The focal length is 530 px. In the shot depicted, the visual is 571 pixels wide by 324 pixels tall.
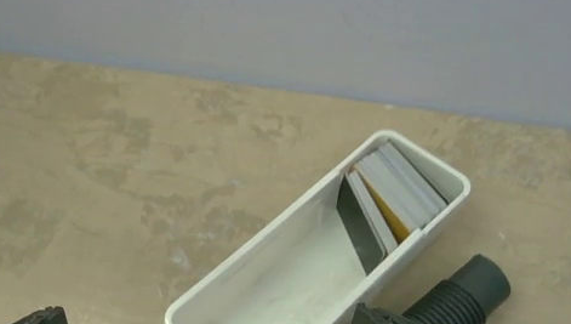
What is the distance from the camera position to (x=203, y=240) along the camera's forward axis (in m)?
0.506

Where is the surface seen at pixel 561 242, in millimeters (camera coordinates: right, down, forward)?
(246, 73, 502)

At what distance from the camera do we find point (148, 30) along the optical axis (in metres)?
0.613

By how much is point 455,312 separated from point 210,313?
19.5 centimetres

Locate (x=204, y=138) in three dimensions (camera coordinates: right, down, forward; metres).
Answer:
(-0.093, -0.025, 0.588)

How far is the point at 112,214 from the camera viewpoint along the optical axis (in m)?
0.527

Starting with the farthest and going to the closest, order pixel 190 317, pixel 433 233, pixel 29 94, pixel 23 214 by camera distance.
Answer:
pixel 29 94 → pixel 23 214 → pixel 433 233 → pixel 190 317

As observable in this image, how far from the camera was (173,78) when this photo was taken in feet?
2.134

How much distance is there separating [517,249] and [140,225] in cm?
35.5

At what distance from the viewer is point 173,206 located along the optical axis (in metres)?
0.532

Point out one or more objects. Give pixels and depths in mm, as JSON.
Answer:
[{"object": "white tray", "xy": [289, 295], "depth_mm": 464}, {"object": "credit cards", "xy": [390, 192], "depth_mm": 465}]

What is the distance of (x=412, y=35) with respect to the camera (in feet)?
1.772

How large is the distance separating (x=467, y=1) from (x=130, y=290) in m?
0.401

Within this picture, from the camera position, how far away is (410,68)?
572 millimetres

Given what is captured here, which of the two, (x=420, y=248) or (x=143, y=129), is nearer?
(x=420, y=248)

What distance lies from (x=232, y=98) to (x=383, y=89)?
0.560 feet

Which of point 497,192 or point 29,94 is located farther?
point 29,94

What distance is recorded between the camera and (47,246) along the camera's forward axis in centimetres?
50.3
